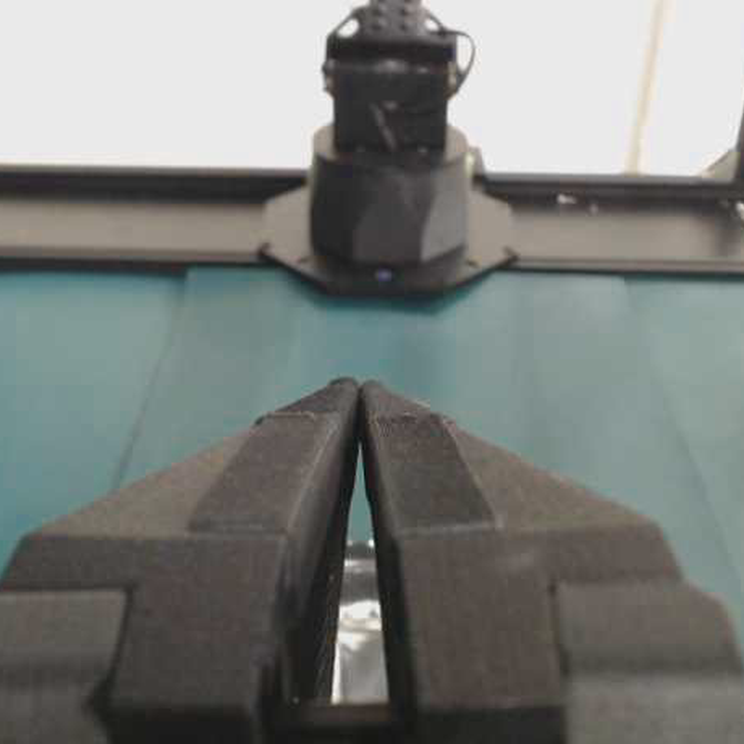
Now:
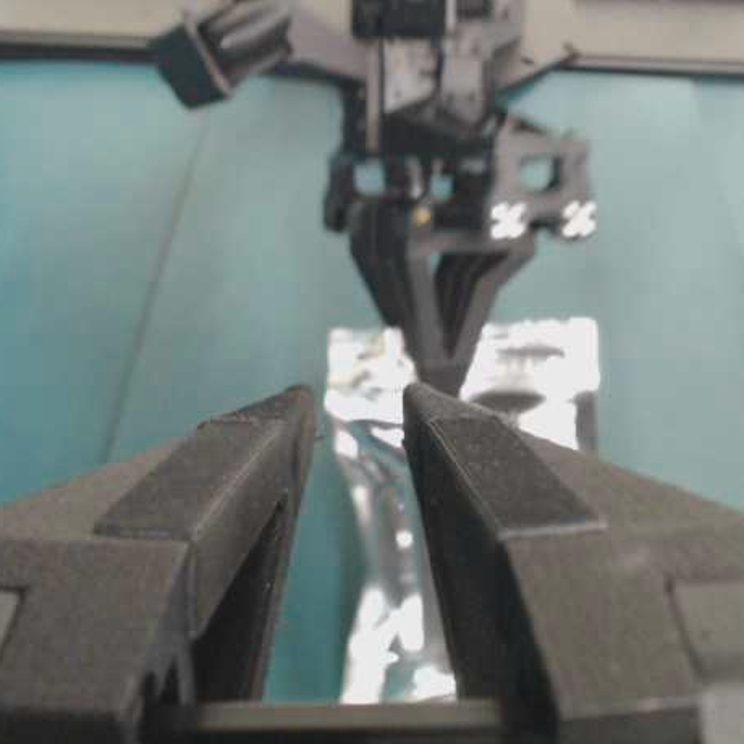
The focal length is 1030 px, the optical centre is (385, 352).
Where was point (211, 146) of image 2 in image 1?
[178, 342]
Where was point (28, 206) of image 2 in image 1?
[3, 397]
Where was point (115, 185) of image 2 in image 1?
[87, 377]
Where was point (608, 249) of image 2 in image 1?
[551, 423]
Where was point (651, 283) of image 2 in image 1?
[591, 451]
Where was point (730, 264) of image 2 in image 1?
[665, 433]
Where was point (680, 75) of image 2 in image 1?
[611, 273]
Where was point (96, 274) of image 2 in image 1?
[65, 455]
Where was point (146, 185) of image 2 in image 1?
[116, 376]
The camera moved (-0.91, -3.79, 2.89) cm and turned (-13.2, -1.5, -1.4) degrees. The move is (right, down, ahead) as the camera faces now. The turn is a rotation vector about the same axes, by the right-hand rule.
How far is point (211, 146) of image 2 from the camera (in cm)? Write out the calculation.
Match in image 1: (178, 342)
Lens distortion: small
Corrected for the turn = (178, 342) rotated by (13.2, 1.5, 1.4) degrees = (204, 96)
Shift in y = 96 - 146 = -50 px
Pixels from centre = 96 - 352 = -256 px
Depth = (focal length × move down - pixels from centre × move ahead) / shift = (1030 × (-3.79) - (-256) × 2.89) / (-50) = (-3903.7 - (-739.84)) / (-50) = -3163.86 / (-50) = 63.3 cm
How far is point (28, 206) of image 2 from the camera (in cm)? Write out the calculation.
Match in image 1: (3, 397)
Lens distortion: small
Corrected for the turn = (3, 397) rotated by (13.2, 1.5, 1.4) degrees = (29, 149)
Shift in y = 149 - 206 = -57 px
Pixels from centre = 149 - 352 = -203 px
Depth = (focal length × move down - pixels from centre × move ahead) / shift = (1030 × (-3.79) - (-203) × 2.89) / (-57) = (-3903.7 - (-586.67)) / (-57) = -3317.03 / (-57) = 58.2 cm
